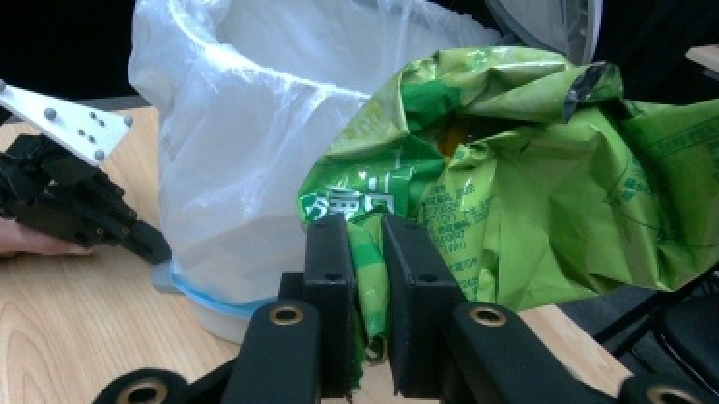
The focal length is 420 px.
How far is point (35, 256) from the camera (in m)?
0.364
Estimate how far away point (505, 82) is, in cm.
10.7
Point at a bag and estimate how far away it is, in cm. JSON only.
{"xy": [256, 72], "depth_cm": 17.3}
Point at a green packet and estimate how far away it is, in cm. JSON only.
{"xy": [557, 180], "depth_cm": 11.4}
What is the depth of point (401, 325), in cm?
8.1
